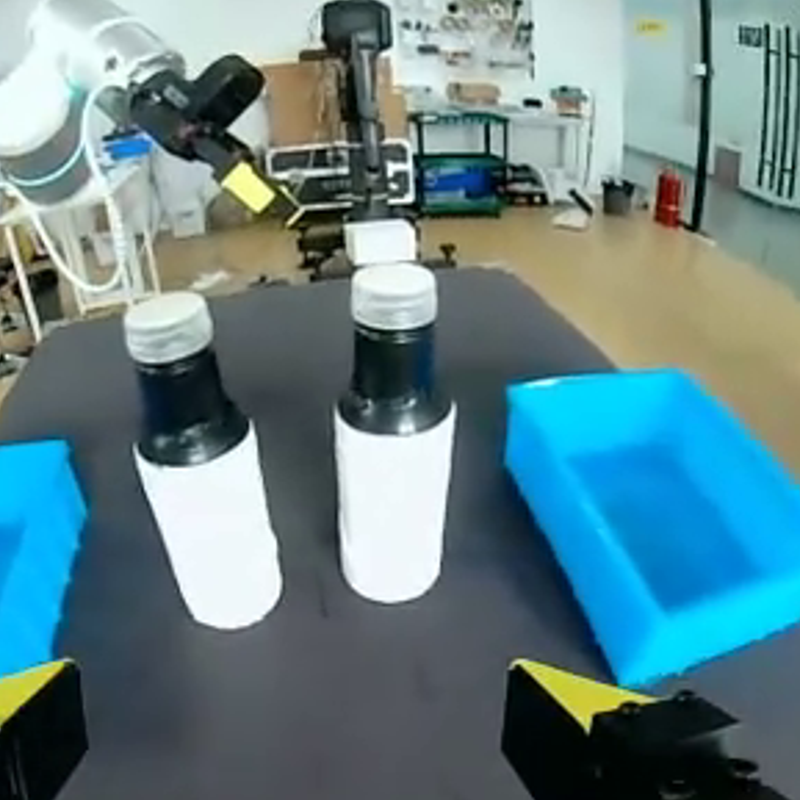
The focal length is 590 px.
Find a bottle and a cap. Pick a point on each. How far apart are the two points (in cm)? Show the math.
Bottle: pixel (195, 444), depth ≈ 27.1 cm
Cap: pixel (391, 292), depth ≈ 25.0 cm
Difference in the image plane ≈ 11.2 cm
Depth difference = 27.1 - 25.0 = 2.1 cm
Distance = sqrt(difference in the image plane^2 + depth difference^2) = sqrt(11.2^2 + 2.1^2) = 11.4 cm
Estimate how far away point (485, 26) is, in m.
3.51
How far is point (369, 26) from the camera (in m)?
2.02
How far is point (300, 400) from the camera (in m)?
0.56
